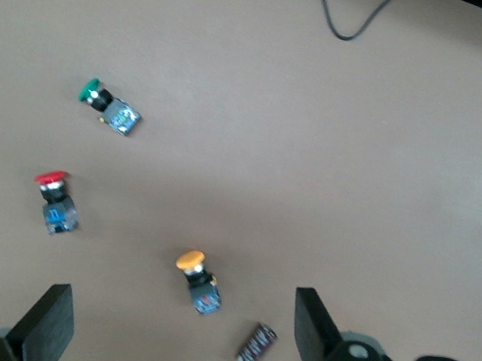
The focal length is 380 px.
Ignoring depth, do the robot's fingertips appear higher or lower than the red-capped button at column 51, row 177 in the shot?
lower

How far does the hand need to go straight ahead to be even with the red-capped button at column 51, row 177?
32.5 cm

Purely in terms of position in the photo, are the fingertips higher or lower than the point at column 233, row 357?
higher

